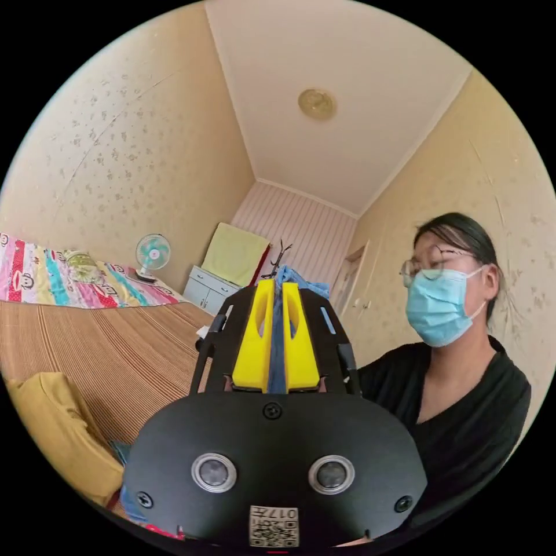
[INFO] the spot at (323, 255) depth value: 3.04 m
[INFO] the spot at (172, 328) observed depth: 0.93 m
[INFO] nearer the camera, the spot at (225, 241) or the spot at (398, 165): the spot at (398, 165)
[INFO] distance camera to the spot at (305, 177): 2.67 m
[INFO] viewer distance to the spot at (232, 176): 2.47 m
